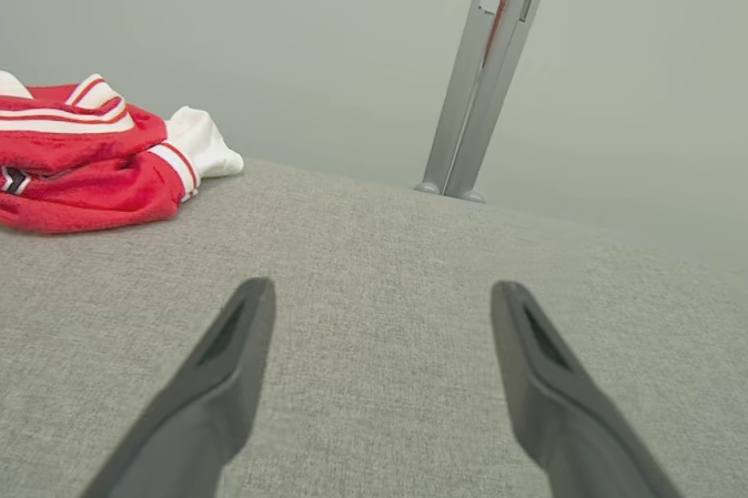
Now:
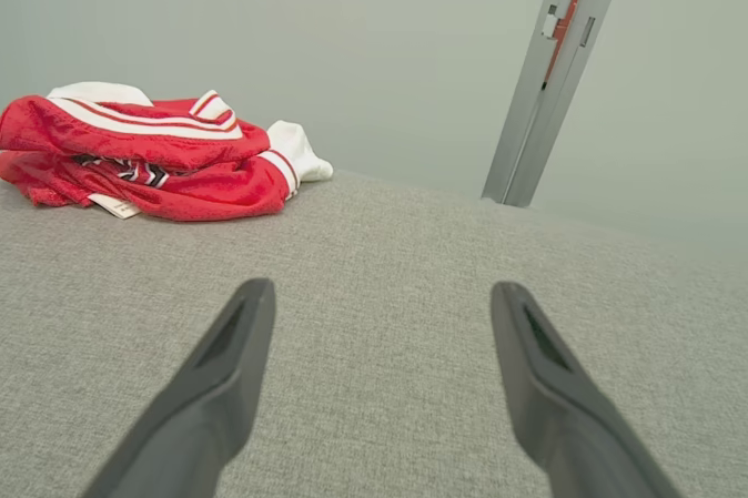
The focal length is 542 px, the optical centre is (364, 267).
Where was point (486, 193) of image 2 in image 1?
[427, 178]
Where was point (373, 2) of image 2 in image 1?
out of view
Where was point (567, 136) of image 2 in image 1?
[508, 117]
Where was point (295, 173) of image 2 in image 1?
[194, 169]
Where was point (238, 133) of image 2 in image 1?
[126, 124]
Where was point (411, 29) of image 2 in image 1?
[339, 3]
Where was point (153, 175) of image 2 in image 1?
[11, 180]
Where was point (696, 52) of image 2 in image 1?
[637, 27]
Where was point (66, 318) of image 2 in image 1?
out of view
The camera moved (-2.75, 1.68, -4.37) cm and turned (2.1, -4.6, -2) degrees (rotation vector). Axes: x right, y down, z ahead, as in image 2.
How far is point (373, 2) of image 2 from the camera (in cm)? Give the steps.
In image 1: out of view, so can't triangulate
Depth by eye ~ 67.5 cm
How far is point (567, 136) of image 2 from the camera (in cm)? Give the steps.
In image 1: (508, 117)
Lens distortion: small
Without the rotation = (508, 117) rotated by (-2.1, 4.6, 2) degrees = (559, 141)
Shift in x = 559 - 567 = -8 px, too small to triangulate
Depth by eye ~ 73.0 cm
